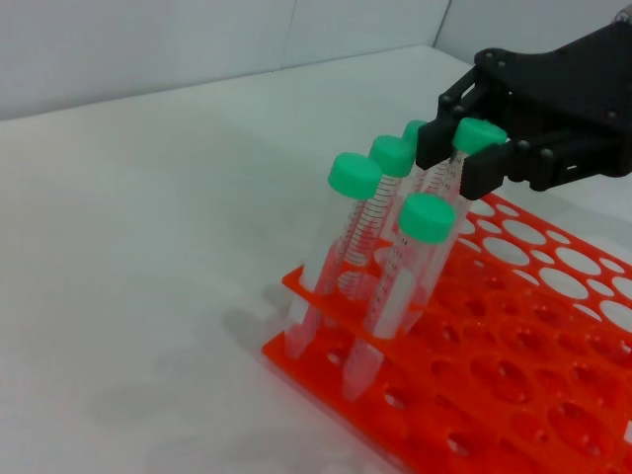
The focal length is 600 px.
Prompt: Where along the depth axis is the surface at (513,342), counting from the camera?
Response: 0.305 m

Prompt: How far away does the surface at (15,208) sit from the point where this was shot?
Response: 0.352 m

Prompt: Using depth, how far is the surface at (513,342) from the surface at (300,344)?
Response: 0.107 m

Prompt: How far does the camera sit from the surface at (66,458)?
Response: 0.238 m

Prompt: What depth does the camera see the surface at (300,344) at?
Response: 0.301 m

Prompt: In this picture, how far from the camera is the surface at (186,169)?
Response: 0.440 m

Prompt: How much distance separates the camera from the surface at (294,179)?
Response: 0.473 m

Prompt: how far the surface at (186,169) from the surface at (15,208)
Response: 0.124 m

